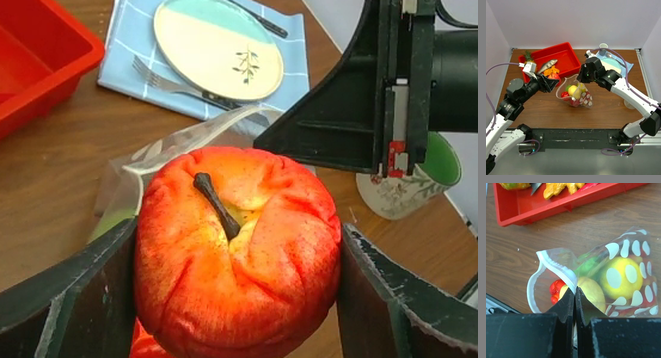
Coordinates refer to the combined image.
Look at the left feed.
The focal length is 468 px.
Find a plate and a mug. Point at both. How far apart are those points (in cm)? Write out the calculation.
Plate: at (217, 45), depth ≈ 69.0 cm
Mug: at (411, 189), depth ≈ 63.0 cm
Difference across the image ≈ 33.9 cm
Depth difference = 69.0 - 63.0 = 6.0 cm
Total distance = √(difference across the image² + depth difference²) = √(33.9² + 6.0²) = 34.4 cm
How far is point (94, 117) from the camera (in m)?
0.53
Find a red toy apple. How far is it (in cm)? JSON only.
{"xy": [235, 255], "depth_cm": 11.4}
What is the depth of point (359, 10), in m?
0.90
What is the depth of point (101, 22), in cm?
61.6
